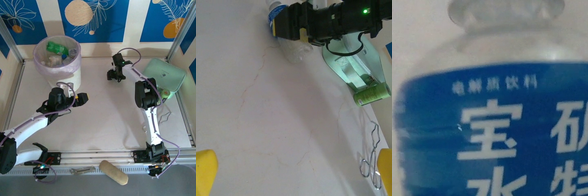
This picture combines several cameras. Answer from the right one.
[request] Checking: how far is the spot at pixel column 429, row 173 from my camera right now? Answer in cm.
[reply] 6.3 cm
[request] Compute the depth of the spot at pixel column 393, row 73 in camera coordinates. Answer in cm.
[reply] 11.9 cm
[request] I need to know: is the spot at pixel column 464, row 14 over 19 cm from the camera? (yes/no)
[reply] No
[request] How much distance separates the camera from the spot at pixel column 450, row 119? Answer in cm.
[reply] 6.2 cm
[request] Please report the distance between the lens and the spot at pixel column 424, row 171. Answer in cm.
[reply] 6.5 cm
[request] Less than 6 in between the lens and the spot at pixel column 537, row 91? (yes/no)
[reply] Yes
